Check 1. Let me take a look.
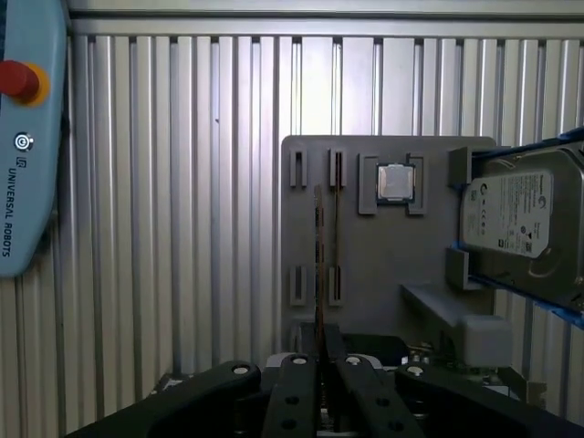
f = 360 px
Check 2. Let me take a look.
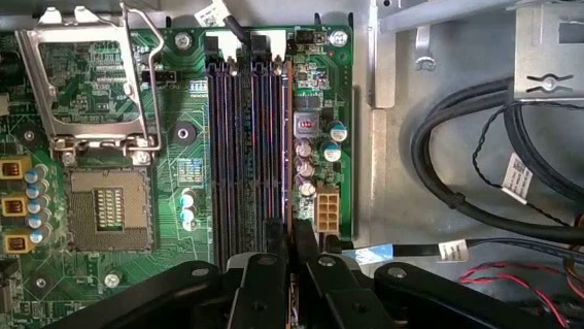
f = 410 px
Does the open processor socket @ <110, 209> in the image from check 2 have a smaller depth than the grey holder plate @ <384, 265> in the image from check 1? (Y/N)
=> Y
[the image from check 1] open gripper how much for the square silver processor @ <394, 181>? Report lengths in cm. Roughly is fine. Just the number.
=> 3
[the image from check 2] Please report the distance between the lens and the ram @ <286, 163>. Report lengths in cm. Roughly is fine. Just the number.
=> 19
